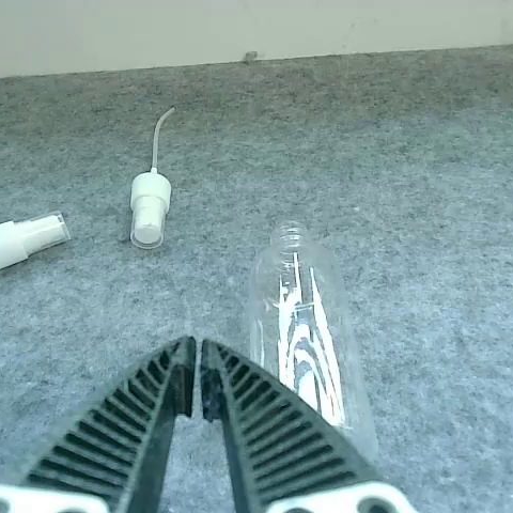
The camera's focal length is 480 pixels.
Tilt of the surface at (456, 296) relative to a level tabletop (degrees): 0 degrees
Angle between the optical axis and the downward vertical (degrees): 43 degrees
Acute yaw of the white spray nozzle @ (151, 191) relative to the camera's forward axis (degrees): 6 degrees
